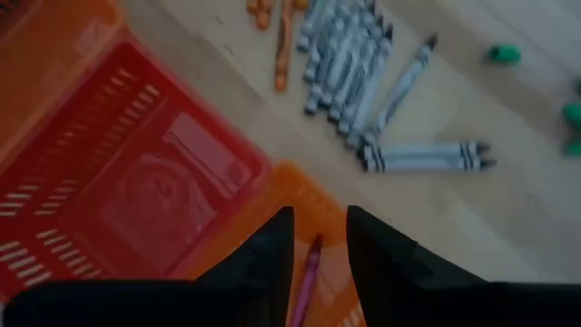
To slide the silvery grey crayon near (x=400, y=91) toward the centre of the photo, which side of it should you push on, left or right?
right
If the gripper needs to reach the silvery grey crayon, does it go left or right from the camera's viewpoint?
right
